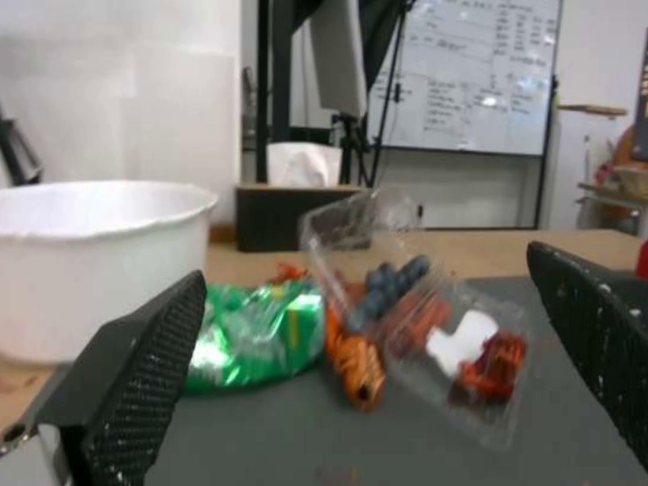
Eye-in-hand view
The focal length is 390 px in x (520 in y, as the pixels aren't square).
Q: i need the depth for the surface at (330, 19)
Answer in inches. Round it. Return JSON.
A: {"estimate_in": 51}
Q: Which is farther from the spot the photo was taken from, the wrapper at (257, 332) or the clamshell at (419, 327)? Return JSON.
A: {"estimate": "clamshell"}
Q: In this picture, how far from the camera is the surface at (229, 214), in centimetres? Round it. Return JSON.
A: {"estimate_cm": 67}
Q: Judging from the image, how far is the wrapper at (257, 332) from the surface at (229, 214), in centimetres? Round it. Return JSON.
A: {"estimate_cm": 39}
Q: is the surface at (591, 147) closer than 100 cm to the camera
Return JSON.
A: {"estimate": false}
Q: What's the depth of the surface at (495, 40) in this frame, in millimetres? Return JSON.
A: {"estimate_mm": 2600}
